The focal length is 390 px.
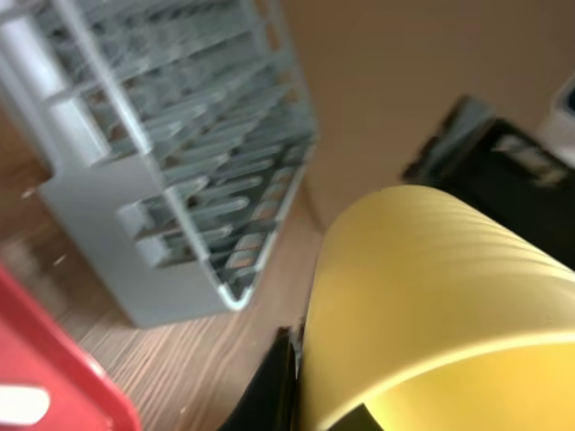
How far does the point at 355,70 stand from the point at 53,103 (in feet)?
2.106

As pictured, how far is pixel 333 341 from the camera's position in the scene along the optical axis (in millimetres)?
66

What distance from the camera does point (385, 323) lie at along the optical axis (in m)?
0.060

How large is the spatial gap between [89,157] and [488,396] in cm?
28.2

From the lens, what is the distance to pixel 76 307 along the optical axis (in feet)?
1.029

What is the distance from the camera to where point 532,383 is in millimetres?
91

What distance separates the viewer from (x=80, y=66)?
0.831 feet

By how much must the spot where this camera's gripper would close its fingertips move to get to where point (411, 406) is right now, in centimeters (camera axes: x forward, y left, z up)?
(0.8, -3.0, -1.8)

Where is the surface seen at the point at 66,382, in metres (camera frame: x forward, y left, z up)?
(0.291, 0.162, -0.123)

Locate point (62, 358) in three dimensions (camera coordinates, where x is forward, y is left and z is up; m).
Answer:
(0.284, 0.161, -0.103)

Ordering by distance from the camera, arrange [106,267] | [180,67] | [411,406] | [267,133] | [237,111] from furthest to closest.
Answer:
[267,133] → [237,111] → [180,67] → [106,267] → [411,406]

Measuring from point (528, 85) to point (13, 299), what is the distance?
843mm

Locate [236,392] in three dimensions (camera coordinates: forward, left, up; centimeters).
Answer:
(50.1, 6.5, -22.7)

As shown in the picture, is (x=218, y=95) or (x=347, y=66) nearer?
(x=218, y=95)

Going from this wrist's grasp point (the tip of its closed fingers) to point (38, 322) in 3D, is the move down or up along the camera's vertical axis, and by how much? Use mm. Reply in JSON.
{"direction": "down", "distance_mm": 39}

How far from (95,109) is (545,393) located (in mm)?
287

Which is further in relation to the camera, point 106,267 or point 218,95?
point 218,95

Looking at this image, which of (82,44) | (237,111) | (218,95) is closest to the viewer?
(82,44)

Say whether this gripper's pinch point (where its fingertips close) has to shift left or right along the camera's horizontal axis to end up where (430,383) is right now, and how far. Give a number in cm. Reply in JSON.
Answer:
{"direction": "right", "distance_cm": 3.6}

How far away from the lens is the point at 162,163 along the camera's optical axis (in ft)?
1.422

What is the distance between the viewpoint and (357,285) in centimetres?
7.4

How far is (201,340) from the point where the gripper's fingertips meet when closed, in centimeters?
39.1

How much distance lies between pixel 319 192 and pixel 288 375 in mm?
879

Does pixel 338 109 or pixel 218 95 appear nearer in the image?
pixel 218 95

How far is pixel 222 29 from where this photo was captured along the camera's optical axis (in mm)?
586

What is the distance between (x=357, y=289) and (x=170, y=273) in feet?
0.903

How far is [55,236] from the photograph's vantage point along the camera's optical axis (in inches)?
12.16
